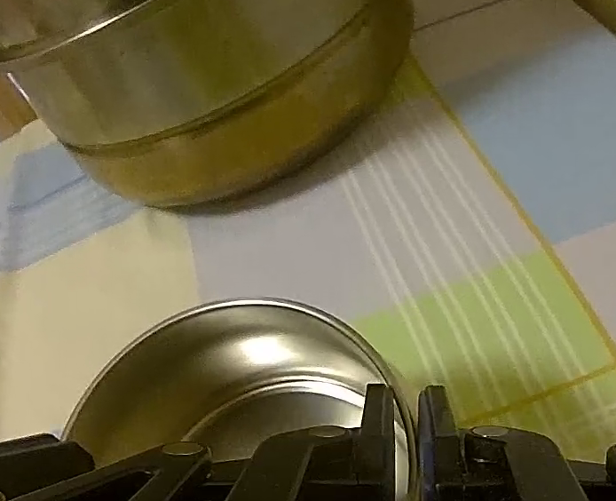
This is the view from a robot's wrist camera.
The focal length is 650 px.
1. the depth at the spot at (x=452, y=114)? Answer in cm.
39.1 centimetres
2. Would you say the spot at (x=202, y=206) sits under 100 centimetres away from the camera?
Yes
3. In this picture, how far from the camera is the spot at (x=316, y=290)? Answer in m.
0.346 metres
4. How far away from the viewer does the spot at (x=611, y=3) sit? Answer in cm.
38.5 centimetres
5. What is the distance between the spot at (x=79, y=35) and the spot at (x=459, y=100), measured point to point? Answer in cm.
22.7 centimetres
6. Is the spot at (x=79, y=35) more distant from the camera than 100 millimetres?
Yes
